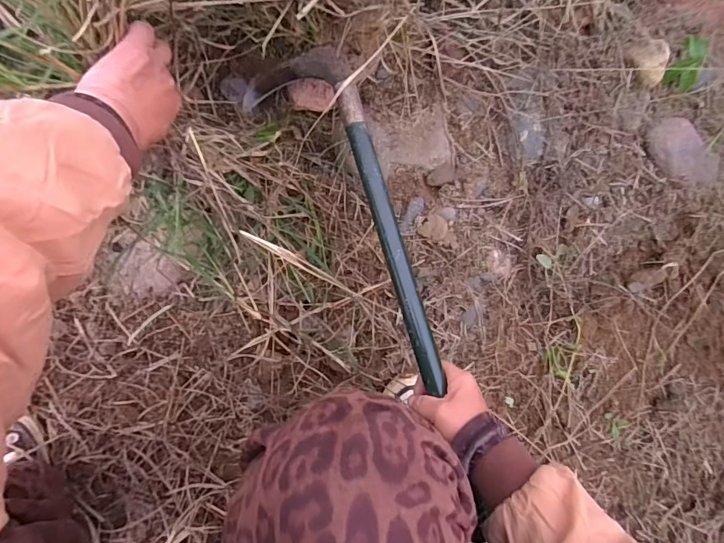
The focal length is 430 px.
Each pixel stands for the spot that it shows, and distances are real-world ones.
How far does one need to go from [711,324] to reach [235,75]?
778 millimetres

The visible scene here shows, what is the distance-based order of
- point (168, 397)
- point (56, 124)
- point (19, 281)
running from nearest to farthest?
point (19, 281)
point (56, 124)
point (168, 397)

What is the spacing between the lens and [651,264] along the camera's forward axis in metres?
0.63

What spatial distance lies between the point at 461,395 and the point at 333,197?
0.30 metres

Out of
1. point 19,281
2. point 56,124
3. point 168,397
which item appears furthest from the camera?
point 168,397

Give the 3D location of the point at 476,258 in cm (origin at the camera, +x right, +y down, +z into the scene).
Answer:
(16.2, -1.8, 58.9)

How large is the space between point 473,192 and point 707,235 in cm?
38.3

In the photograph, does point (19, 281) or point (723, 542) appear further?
point (723, 542)

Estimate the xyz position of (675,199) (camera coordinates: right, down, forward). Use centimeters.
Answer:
(47.4, -10.8, 60.5)

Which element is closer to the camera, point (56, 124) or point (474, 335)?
point (56, 124)

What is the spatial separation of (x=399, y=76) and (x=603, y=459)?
0.63 m

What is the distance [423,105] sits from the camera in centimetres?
57.2

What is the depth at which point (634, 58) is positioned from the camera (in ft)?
1.93

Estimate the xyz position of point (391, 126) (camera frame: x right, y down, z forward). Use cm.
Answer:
(4.2, -19.3, 57.1)

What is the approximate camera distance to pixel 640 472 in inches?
23.82

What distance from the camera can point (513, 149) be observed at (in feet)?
1.89

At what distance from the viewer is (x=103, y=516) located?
54.8cm

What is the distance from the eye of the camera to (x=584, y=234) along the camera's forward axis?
2.001ft

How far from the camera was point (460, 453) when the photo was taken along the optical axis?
380mm

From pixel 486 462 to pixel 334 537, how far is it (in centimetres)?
21.5

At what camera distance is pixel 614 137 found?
59.3 cm

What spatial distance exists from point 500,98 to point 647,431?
53.4cm

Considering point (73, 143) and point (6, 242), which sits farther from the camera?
point (73, 143)
